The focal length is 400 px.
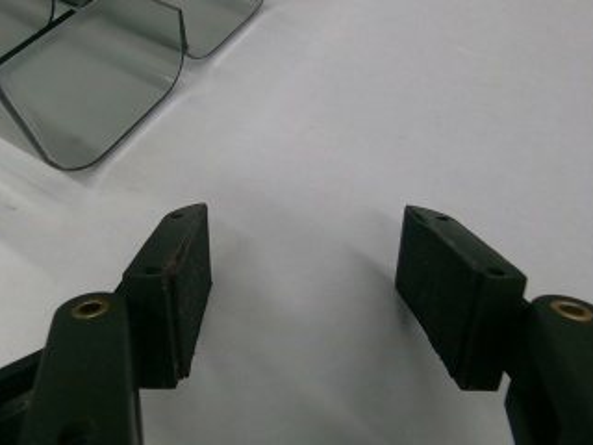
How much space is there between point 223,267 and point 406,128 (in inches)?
3.13

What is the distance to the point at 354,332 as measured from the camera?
10.3cm

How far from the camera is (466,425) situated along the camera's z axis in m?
0.10

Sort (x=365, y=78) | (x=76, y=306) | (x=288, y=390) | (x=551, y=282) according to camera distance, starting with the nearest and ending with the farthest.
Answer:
1. (x=76, y=306)
2. (x=288, y=390)
3. (x=551, y=282)
4. (x=365, y=78)

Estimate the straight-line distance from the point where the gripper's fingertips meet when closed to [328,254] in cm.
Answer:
0.8

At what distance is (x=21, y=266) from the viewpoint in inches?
4.07

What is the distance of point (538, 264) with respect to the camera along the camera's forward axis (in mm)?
118

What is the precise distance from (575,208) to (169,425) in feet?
0.43

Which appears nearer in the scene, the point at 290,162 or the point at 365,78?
the point at 290,162

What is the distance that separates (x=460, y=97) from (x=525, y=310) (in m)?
0.11

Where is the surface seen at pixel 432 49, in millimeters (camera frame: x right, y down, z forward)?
(54, -69, 164)

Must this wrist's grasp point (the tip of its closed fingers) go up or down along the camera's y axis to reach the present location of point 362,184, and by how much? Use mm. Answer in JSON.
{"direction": "up", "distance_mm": 18}

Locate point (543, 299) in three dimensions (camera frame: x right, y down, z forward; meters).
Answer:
(0.038, 0.012, 0.064)

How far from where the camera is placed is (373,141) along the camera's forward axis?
0.14 m

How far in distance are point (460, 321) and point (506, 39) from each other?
0.15m

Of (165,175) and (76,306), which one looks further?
(165,175)

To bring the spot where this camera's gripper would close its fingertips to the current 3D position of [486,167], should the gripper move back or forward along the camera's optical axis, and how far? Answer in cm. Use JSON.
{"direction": "forward", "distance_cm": 2.2}

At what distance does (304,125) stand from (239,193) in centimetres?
3.5

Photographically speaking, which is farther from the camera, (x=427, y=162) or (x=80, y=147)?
(x=427, y=162)

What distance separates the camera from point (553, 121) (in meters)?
0.15

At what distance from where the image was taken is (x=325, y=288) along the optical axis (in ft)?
0.36

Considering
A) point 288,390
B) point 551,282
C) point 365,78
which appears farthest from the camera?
point 365,78

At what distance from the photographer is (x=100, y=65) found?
102 millimetres

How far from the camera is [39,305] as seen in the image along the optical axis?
3.89 inches

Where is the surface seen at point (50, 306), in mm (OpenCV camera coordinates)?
(-63, 22, 99)

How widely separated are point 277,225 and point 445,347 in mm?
59

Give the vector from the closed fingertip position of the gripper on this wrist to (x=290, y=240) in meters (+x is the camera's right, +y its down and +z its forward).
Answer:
(-0.004, -0.001, 0.002)
